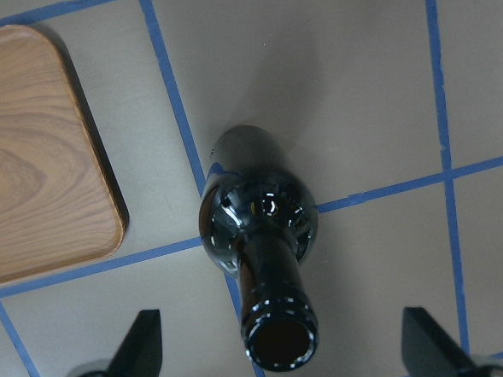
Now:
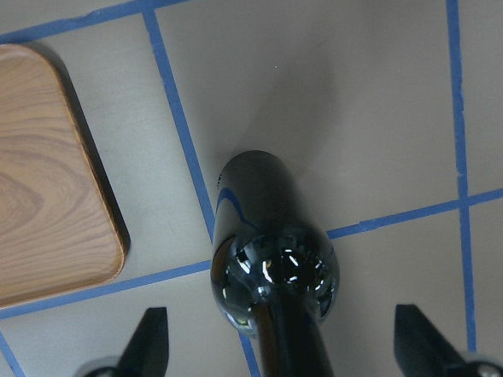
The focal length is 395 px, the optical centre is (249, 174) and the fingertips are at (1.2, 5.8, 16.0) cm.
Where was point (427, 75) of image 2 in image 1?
[407, 51]
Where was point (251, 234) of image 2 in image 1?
[234, 181]
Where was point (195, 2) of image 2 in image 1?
out of view
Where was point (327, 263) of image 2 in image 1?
[307, 212]
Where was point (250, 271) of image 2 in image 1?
[234, 215]
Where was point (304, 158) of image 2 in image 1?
[292, 133]
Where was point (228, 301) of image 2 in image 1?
[216, 247]
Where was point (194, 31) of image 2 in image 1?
[186, 12]
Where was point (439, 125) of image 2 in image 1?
[421, 100]
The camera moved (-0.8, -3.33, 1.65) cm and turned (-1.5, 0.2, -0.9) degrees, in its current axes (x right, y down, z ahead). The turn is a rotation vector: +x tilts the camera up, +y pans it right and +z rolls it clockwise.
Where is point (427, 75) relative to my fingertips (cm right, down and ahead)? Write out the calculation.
In image 1: (407, 51)
Lens distortion: small
Without the rotation = (407, 51) rotated by (1.5, -0.2, 0.9) degrees = (409, 42)
Disparity in y = 42 - 75 = -33 px
Pixels from centre = 42 - 174 = -132 px
Depth = (focal length × move down - pixels from centre × move ahead) / disparity = (395 × (-3.33) - (-132) × 1.65) / (-33) = (-1315.35 - (-217.8)) / (-33) = -1097.55 / (-33) = 33.3 cm
Right of the camera = (x - centre x) × depth / focal length = (427 - 249) × 33.3 / 395 = 15.0 cm
Down from the camera = (y - centre y) × depth / focal length = (75 - 174) × 33.3 / 395 = -8.3 cm
Offset = (right, down, depth) - fingertips = (15.0, -8.3, 33.3) - (1.2, 5.8, 16.0) = (13.8, -14.1, 17.3) cm
Would the fingertips close on that exact spot? no
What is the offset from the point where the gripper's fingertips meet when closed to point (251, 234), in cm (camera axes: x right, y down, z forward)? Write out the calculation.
In image 1: (234, 181)
Lens distortion: small
Without the rotation = (234, 181) rotated by (1.5, -0.2, 0.9) degrees = (233, 170)
Disparity in y = 170 - 234 = -64 px
Pixels from centre = 170 - 174 = -4 px
Depth = (focal length × move down - pixels from centre × move ahead) / disparity = (395 × (-3.33) - (-4) × 1.65) / (-64) = (-1315.35 - (-6.6)) / (-64) = -1308.75 / (-64) = 20.4 cm
Right of the camera = (x - centre x) × depth / focal length = (251 - 249) × 20.4 / 395 = 0.1 cm
Down from the camera = (y - centre y) × depth / focal length = (234 - 174) × 20.4 / 395 = 3.1 cm
Offset = (right, down, depth) - fingertips = (0.1, 3.1, 20.4) - (1.2, 5.8, 16.0) = (-1.1, -2.7, 4.4) cm
Would the fingertips close on that exact spot? no
